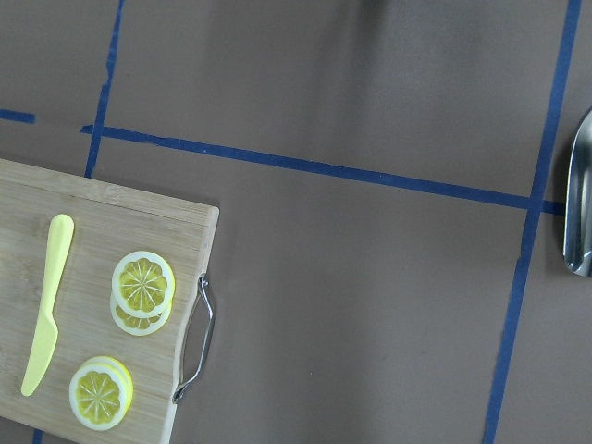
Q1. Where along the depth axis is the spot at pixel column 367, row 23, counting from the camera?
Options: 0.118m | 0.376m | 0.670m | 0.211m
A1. 0.376m

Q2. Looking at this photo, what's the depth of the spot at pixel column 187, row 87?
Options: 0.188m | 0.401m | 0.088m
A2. 0.401m

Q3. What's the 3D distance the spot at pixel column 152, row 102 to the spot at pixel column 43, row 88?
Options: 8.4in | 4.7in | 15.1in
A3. 4.7in

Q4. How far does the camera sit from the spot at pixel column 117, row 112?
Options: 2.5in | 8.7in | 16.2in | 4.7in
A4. 16.2in

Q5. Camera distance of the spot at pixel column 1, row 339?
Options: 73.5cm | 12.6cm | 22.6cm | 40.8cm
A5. 40.8cm

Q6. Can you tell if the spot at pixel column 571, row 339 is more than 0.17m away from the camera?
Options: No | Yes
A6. Yes

